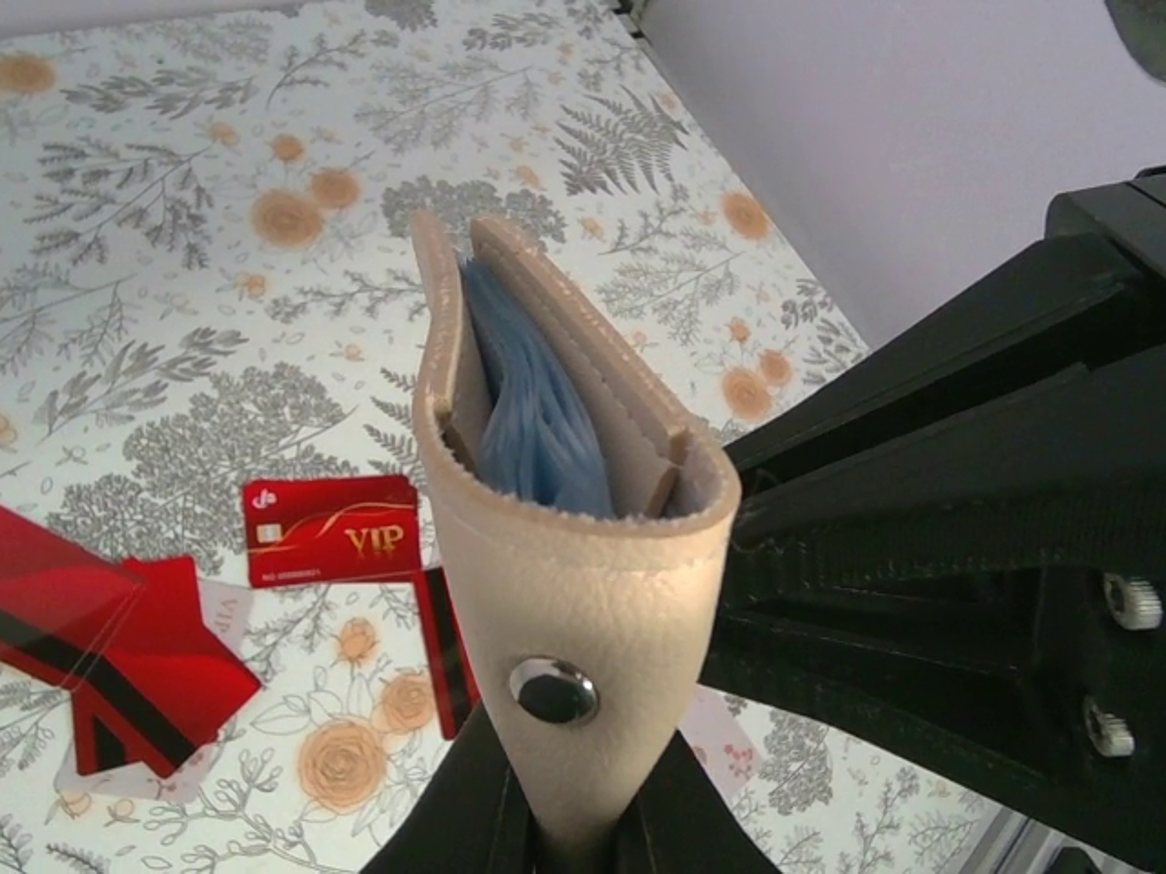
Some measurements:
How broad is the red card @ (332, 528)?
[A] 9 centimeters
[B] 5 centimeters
[B]
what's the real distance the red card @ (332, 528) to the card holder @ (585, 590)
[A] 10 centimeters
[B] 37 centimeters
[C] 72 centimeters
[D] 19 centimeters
[B]
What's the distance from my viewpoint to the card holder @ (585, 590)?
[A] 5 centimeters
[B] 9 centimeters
[A]
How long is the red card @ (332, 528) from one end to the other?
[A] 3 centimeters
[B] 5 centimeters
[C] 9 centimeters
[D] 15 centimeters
[C]
